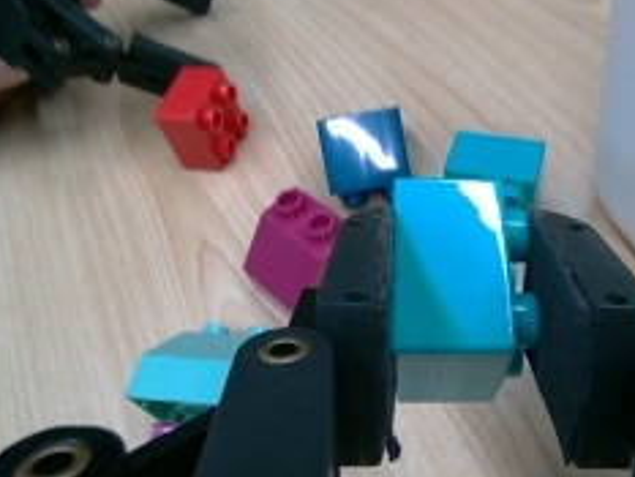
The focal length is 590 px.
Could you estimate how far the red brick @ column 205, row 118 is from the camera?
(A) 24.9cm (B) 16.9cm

A

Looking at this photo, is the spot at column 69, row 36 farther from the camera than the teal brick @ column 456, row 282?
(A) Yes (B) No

A

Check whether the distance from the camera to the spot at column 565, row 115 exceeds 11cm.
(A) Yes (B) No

A

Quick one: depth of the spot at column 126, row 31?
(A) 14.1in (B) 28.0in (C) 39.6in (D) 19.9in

A

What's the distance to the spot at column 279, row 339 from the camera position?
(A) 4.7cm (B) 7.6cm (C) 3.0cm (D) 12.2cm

B

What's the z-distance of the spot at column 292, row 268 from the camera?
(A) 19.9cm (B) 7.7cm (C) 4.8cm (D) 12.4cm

A

